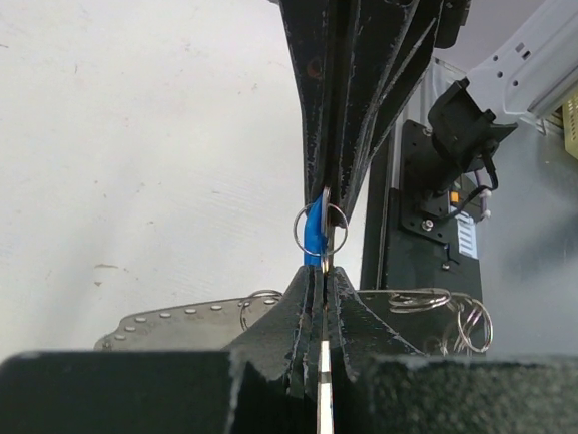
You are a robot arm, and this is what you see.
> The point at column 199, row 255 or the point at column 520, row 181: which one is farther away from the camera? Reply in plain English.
Looks like the point at column 520, row 181.
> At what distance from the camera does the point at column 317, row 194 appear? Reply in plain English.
About 5.9 inches from the camera.
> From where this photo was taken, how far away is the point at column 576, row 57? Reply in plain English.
Roughly 15.1 inches from the viewpoint.
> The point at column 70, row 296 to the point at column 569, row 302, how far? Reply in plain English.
approx 22.7 inches
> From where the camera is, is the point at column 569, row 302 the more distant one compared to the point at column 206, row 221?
Yes.
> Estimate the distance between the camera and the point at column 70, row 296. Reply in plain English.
I'd estimate 14.0 inches.
